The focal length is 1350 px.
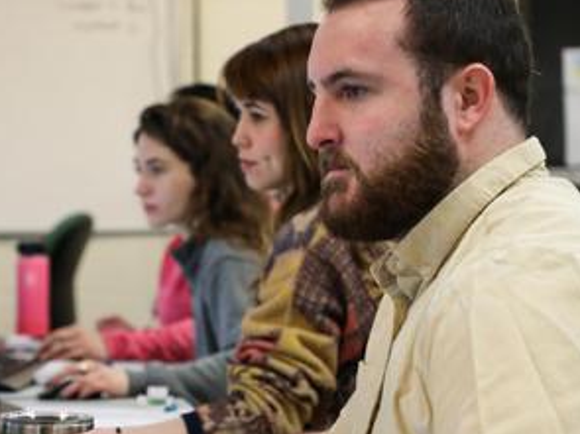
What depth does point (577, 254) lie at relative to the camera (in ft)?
3.92

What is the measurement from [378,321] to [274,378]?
46cm

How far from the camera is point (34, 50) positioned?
4.68 meters

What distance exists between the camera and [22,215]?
4.68 meters

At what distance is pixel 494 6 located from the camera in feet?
4.69

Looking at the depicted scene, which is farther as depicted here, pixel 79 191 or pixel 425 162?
pixel 79 191

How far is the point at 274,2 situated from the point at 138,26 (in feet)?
1.57

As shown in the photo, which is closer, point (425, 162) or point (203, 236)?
point (425, 162)

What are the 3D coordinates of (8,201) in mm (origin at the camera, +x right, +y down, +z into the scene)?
(-981, -57, 4674)

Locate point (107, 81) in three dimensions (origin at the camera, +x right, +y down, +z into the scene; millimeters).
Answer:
(-639, -476, 4724)

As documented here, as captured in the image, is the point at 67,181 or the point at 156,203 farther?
the point at 67,181

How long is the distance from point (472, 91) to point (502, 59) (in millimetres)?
50

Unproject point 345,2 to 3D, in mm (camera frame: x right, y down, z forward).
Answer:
(57, -224, 1439)

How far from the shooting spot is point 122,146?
4746 millimetres

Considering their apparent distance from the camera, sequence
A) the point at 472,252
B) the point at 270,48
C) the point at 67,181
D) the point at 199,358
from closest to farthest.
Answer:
the point at 472,252 → the point at 270,48 → the point at 199,358 → the point at 67,181

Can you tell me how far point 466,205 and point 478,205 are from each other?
0.04ft

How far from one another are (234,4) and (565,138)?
53.1 inches

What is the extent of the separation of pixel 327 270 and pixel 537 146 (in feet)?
2.15

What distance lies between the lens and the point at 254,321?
2.08m

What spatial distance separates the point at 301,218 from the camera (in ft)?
7.06

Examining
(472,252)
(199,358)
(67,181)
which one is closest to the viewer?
(472,252)

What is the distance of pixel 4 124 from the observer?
15.3 feet

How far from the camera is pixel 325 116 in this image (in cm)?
144
